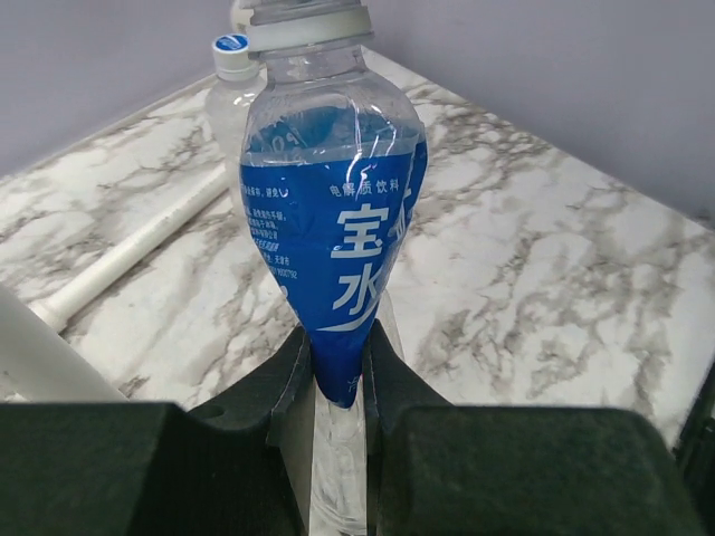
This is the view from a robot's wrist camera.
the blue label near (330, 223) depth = 4 inches
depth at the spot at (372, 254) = 4 inches
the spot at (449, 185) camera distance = 21 inches
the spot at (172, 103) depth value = 24 inches
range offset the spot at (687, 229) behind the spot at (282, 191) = 16 inches
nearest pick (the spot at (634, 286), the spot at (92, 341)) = The spot at (92, 341)
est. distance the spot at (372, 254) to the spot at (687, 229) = 22 inches
